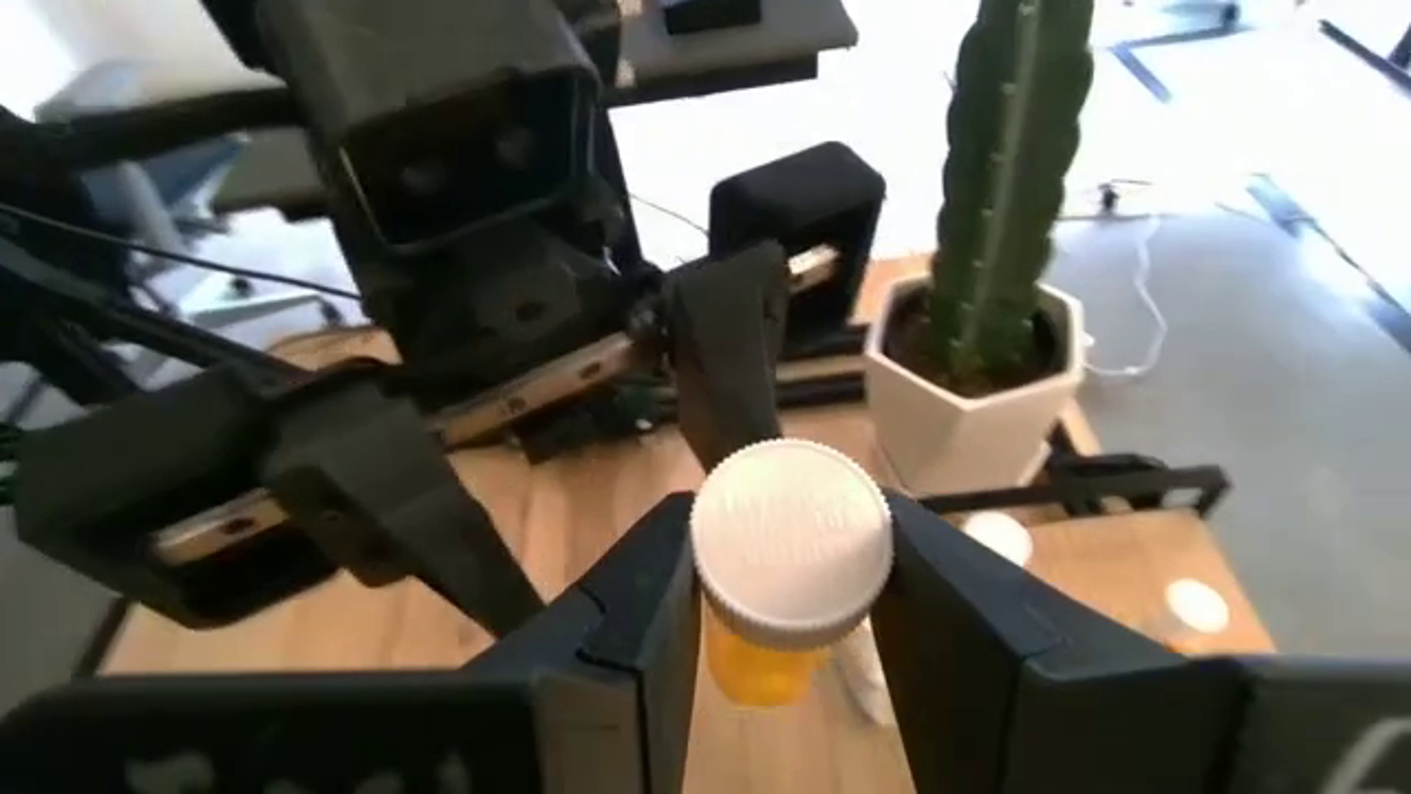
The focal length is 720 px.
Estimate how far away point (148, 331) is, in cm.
50.9
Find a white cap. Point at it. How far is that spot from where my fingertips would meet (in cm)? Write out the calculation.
Where the fingertips would meet: pixel (786, 520), depth ≈ 10.9 cm
White cap: pixel (790, 517), depth ≈ 9.1 cm
Forward = object depth - fingertip depth = 9.1 - 10.9 = -1.8 cm
Right of the fingertips ≈ -0.1 cm
Down from the fingertips ≈ -0.3 cm
Straight-line distance = √(forward² + right² + down²) = √((-1.8)² + (-0.1)² + (-0.3)²) = 1.8 cm
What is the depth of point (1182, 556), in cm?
33.8
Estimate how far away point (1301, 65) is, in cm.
244.1
